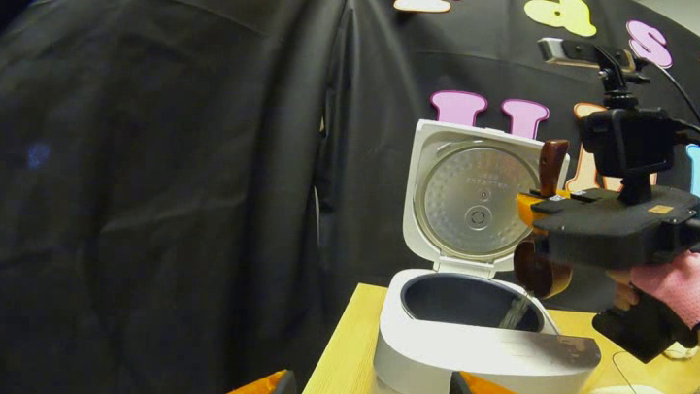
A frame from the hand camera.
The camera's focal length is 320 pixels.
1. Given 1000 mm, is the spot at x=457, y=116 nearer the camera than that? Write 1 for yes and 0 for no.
1
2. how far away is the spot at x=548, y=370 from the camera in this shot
Around 172 mm.
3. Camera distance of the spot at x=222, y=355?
Around 504 mm.
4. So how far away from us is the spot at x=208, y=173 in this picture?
Around 474 mm.
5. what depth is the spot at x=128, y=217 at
Around 345 mm.
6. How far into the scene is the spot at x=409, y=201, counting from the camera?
Around 454 mm.
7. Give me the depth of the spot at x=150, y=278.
Around 378 mm.
